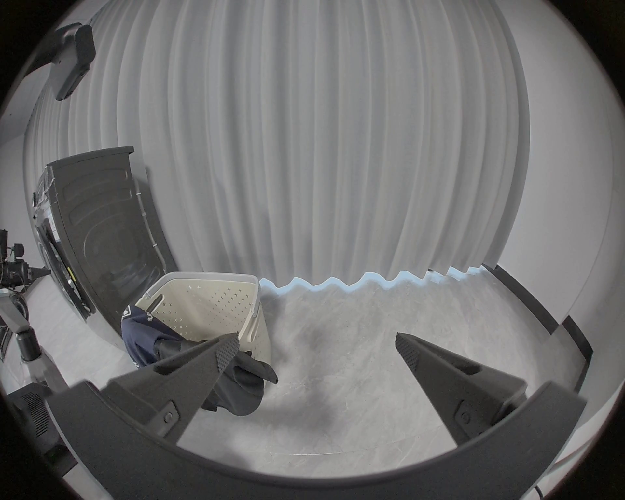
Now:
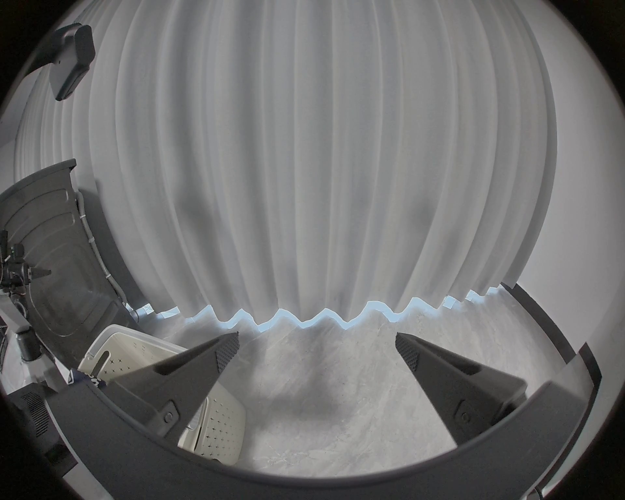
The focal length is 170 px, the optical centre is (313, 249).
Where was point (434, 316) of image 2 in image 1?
[420, 285]
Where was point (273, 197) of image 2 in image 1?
[297, 186]
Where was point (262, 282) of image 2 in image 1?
[285, 249]
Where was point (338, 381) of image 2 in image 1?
[343, 325]
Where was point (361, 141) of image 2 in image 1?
[357, 149]
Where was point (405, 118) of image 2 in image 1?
[386, 133]
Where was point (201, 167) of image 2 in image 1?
[245, 163]
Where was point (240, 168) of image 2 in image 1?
[277, 165]
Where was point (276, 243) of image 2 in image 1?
[297, 219]
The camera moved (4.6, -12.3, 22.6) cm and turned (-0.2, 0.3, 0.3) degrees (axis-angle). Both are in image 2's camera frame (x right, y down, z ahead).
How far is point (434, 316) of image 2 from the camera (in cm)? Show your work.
In image 1: (420, 285)
Lens distortion: too large to triangulate
Depth ≈ 71.7 cm
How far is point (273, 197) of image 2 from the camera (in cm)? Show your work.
In image 1: (297, 186)
Lens distortion: small
Corrected for the turn = (297, 186) rotated by (0.2, -0.3, -0.3) degrees = (296, 185)
Disparity in x = 296 - 273 = 23 px
Pixels from centre = 296 - 313 = -17 px
Depth = (focal length · move right - pixels from centre · move ahead) / disparity = (170 · 4.6 - (-17) · 22.6) / 23 = (782 - (-384.2)) / 23 = 1166.2 / 23 = 50.7 cm
